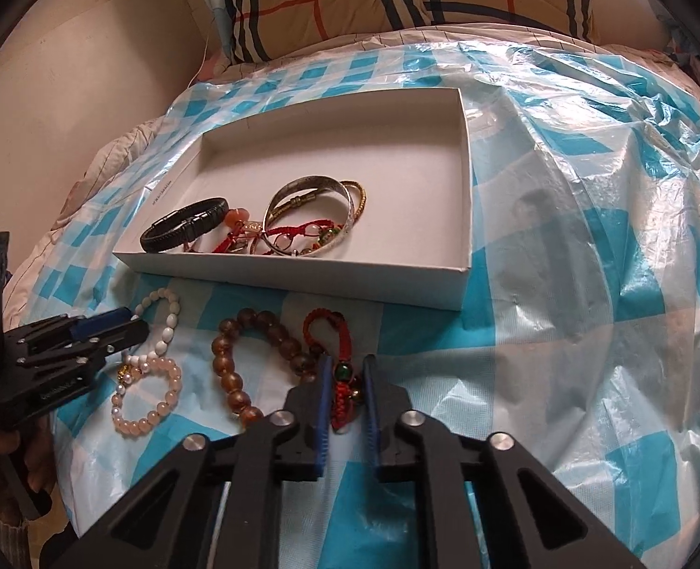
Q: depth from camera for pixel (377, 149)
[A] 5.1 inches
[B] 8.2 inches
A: [B]
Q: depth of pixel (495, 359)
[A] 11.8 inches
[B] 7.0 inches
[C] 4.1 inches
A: [C]
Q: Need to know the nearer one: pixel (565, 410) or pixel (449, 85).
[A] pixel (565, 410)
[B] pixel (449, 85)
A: [A]
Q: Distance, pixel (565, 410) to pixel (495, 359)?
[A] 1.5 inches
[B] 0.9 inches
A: [A]
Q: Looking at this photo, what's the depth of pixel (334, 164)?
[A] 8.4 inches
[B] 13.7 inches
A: [A]
